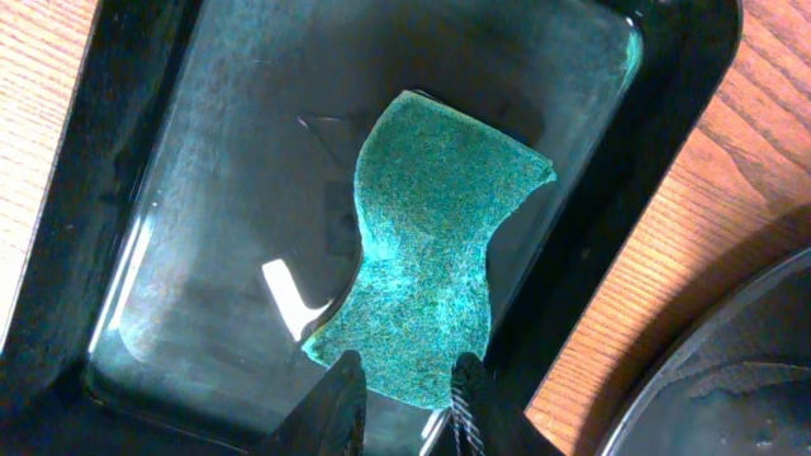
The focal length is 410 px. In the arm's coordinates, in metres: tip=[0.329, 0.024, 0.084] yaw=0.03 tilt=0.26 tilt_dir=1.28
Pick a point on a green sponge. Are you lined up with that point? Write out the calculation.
Green sponge: at (425, 241)
Where the gripper would land: (391, 272)
Error right in the image: about 0.013 m
Error up in the image: about 0.014 m
Image right, in the arm's axes = (cos(yaw), sin(yaw)) = (cos(0.03), sin(0.03)) = (1.000, 0.030)
Image up, in the arm's axes = (-sin(yaw), cos(yaw)) = (-0.030, 1.000)
Move = error right * image right + error up * image up = 0.013 * (1.000, 0.030) + 0.014 * (-0.030, 1.000) = (0.013, 0.014) m
Target = tip + move = (0.329, 0.024) + (0.013, 0.014) = (0.342, 0.038) m
Length of the move = sqrt(0.013^2 + 0.014^2) = 0.019 m
Lined up (within 0.02 m)? 0.019 < 0.02, so yes
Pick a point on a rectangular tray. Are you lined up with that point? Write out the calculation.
Rectangular tray: at (190, 190)
Where the gripper would land: (391, 272)
Error right in the image: about -0.085 m
Error up in the image: about 0.032 m
Image right, in the arm's axes = (cos(yaw), sin(yaw)) = (cos(0.03), sin(0.03)) = (1.000, 0.030)
Image up, in the arm's axes = (-sin(yaw), cos(yaw)) = (-0.030, 1.000)
Move = error right * image right + error up * image up = -0.085 * (1.000, 0.030) + 0.032 * (-0.030, 1.000) = (-0.086, 0.029) m
Target = tip + move = (0.329, 0.024) + (-0.086, 0.029) = (0.243, 0.053) m
Length of the move = sqrt((-0.086)^2 + 0.029^2) = 0.091 m
Lined up (within 0.02 m)? 0.091 >= 0.02, so no
